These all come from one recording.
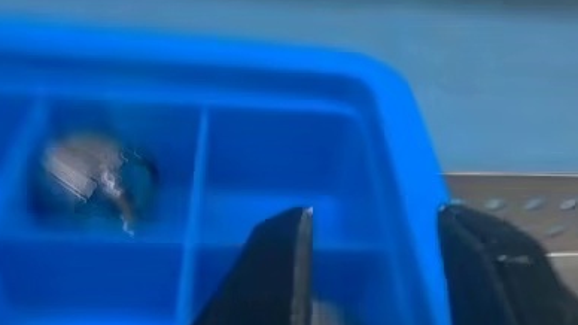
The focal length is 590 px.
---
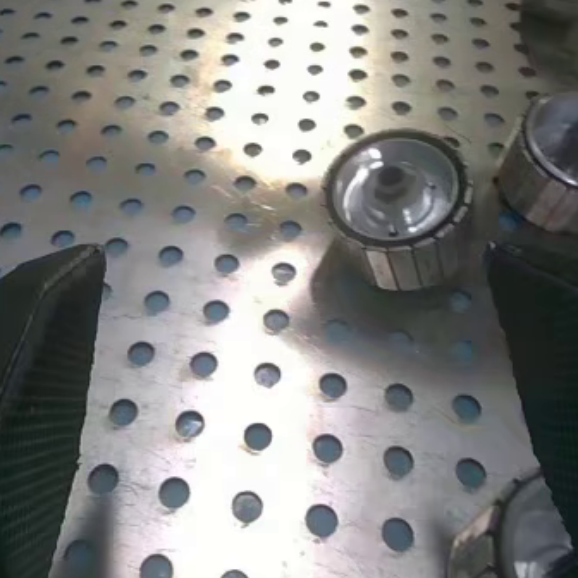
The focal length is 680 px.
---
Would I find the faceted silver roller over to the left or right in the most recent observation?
right
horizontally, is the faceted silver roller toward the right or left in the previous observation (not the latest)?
left
